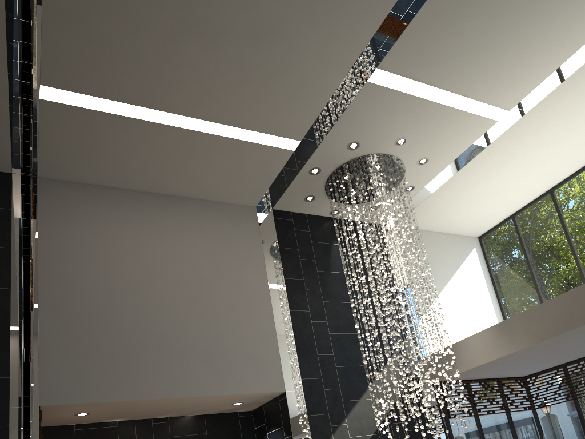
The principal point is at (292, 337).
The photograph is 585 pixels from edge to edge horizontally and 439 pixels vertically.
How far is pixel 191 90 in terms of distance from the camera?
18.6 feet

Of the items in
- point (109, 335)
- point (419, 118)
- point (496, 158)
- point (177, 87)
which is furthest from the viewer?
point (496, 158)

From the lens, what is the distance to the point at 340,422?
7.46 meters

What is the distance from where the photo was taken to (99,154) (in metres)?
6.41

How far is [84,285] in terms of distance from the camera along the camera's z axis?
252 inches

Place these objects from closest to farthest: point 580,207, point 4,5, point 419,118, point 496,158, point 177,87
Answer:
1. point 4,5
2. point 177,87
3. point 419,118
4. point 496,158
5. point 580,207

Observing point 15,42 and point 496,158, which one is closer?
point 15,42

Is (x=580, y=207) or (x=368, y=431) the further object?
(x=580, y=207)

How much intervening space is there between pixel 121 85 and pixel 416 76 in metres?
3.49

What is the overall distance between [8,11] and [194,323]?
3.89 metres

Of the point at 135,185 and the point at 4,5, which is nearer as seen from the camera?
the point at 4,5

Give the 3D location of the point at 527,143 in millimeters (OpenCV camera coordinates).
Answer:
(3667, -3034, 7703)

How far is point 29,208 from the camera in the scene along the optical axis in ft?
21.1

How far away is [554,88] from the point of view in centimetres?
663

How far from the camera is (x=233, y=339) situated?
7.13 metres

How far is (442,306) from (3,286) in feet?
23.6

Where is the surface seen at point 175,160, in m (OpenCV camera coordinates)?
(-1.60, -2.44, 6.76)

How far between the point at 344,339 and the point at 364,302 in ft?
3.58

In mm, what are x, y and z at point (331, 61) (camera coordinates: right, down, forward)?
(439, -3148, 5612)

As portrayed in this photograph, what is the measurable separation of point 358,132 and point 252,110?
1.58 metres

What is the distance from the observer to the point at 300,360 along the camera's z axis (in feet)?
24.6

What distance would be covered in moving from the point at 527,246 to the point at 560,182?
1257 mm

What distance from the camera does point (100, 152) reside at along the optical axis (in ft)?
21.0
